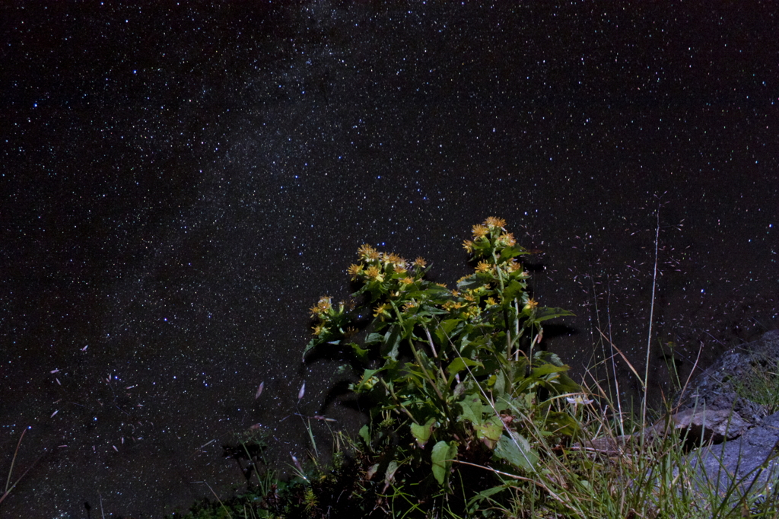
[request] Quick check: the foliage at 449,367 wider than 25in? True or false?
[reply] False
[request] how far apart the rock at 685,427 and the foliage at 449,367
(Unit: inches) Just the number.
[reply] 13.4
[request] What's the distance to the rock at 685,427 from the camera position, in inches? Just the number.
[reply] 37.0
